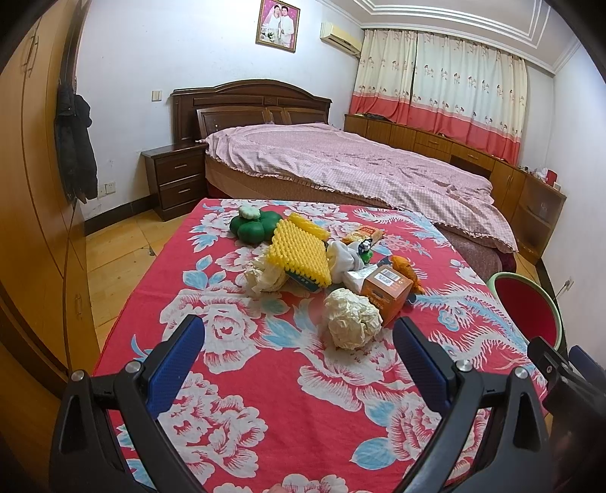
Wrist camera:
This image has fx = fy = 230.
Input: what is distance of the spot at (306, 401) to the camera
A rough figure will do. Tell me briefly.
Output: 176 millimetres.
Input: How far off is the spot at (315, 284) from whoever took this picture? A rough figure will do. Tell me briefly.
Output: Somewhere near 284 millimetres.
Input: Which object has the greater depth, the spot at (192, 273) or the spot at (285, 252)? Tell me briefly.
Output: The spot at (192, 273).
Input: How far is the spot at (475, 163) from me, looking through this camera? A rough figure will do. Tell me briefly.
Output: Around 2155 millimetres.
